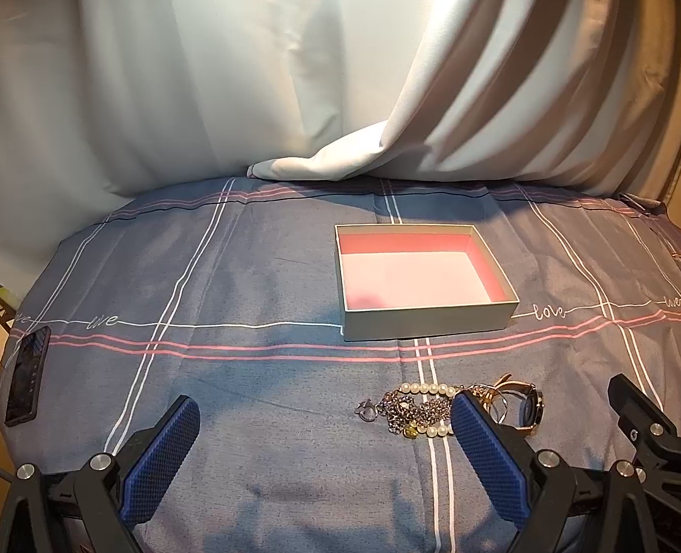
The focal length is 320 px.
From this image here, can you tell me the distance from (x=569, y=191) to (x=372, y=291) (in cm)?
59.6

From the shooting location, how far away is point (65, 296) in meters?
0.39

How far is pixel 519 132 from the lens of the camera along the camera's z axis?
1.424ft

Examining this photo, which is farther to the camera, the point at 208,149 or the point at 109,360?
the point at 208,149

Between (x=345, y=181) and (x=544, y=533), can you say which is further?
(x=345, y=181)

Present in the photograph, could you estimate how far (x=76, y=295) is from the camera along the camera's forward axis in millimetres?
393

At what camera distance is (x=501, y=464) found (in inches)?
2.68

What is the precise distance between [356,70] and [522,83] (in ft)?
0.87

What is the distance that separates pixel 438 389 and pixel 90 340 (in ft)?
1.43

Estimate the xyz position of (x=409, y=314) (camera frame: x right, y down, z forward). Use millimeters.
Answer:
(69, 36, 306)

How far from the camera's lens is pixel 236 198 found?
1.832ft

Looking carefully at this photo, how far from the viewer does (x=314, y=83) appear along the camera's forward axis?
1.539ft

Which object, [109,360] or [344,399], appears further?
[109,360]

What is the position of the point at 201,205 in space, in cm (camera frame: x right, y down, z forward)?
(-26.1, -13.9, 54.9)

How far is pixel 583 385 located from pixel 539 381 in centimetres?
6.6

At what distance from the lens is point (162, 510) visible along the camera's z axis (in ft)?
0.58

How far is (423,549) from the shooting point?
0.17m

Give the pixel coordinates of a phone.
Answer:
(27, 376)
